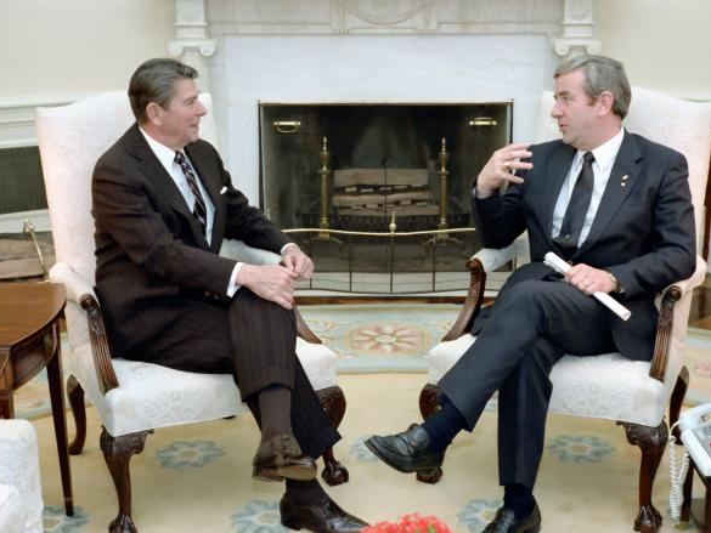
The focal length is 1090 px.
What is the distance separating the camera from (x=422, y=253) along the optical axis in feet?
18.7

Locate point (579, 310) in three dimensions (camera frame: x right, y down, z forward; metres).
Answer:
(0.61, 0.12, 2.95)

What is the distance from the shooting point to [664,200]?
10.1ft

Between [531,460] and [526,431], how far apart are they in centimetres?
8

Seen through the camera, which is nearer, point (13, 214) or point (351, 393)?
point (351, 393)

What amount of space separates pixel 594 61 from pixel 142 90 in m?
1.29

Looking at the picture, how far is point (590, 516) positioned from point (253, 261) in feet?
4.20

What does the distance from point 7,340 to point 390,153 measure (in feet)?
11.1

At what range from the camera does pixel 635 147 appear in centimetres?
315

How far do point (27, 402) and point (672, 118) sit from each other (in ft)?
7.76

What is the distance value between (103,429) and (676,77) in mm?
3612

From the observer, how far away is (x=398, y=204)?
569 centimetres

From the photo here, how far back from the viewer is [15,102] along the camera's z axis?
5.38 metres

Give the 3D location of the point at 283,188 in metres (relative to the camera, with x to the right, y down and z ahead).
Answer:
(-0.38, -0.41, 5.75)

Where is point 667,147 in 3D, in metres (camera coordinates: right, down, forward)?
(0.92, -0.35, 3.18)

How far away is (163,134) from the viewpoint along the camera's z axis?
3097 mm

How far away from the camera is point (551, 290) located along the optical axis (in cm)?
294

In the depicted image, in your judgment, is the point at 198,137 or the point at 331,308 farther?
the point at 331,308

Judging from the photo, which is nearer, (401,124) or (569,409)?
(569,409)

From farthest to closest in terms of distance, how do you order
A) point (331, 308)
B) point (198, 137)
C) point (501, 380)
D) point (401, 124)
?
point (401, 124), point (331, 308), point (198, 137), point (501, 380)

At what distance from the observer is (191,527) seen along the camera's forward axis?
2.99 metres

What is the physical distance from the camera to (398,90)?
5548 mm

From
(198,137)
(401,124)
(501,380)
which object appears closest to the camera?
(501,380)
